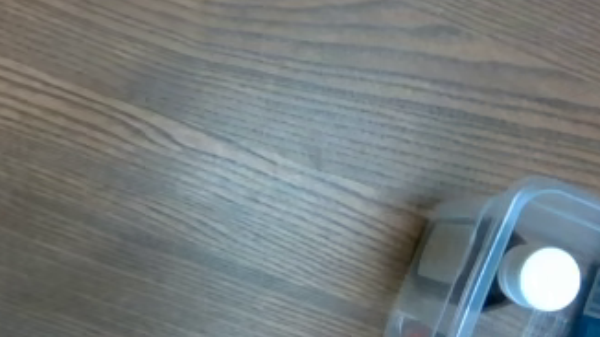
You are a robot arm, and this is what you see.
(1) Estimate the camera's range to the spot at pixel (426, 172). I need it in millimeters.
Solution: 403 mm
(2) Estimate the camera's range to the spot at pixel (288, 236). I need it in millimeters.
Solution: 378 mm
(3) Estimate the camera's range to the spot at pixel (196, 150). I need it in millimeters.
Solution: 365 mm
